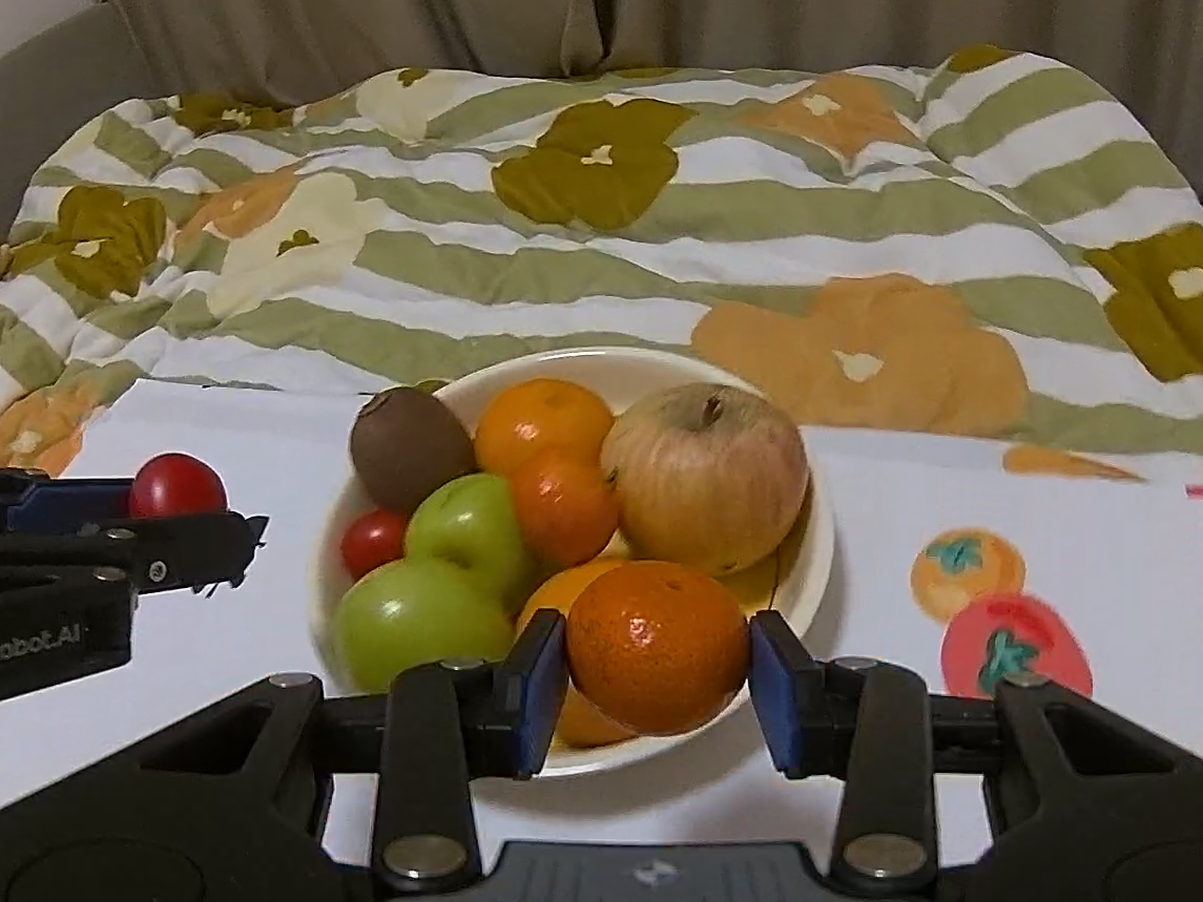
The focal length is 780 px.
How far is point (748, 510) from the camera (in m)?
0.256
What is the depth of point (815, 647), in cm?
27.6
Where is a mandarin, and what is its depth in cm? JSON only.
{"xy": [659, 638], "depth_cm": 13.2}
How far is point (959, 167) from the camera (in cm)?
89.9
